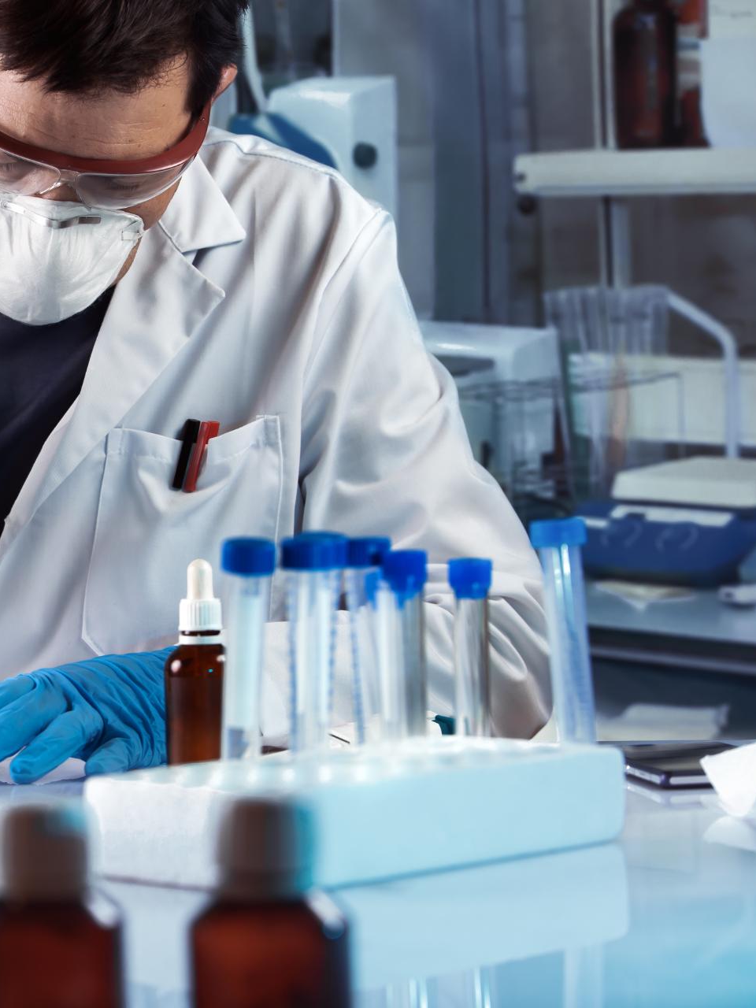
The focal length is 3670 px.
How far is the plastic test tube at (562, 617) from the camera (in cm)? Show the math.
Endpoints: (558, 519), (568, 741)
Real span ≈ 9.9 cm
Apparent span = √((568 − 558)² + (741 − 519)²) = 222 px
Distance = focal length × real span / apparent span = 3670 × 9.9 / 222 = 163.7 cm
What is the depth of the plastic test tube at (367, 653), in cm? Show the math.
Endpoints: (368, 536), (362, 745)
Real span ≈ 9.1 cm
Apparent span = √((368 − 362)² + (745 − 536)²) = 209 px
Distance = focal length × real span / apparent span = 3670 × 9.1 / 209 = 159.8 cm
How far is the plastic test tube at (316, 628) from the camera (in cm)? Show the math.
Endpoints: (313, 532), (313, 750)
Real span ≈ 9.3 cm
Apparent span = 750 − 532 = 218 px
Distance = focal length × real span / apparent span = 3670 × 9.3 / 218 = 156.6 cm
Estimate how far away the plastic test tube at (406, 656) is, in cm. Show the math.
Endpoints: (401, 549), (403, 737)
Real span ≈ 8.2 cm
Apparent span = √((403 − 401)² + (737 − 549)²) = 188 px
Distance = focal length × real span / apparent span = 3670 × 8.2 / 188 = 160.1 cm
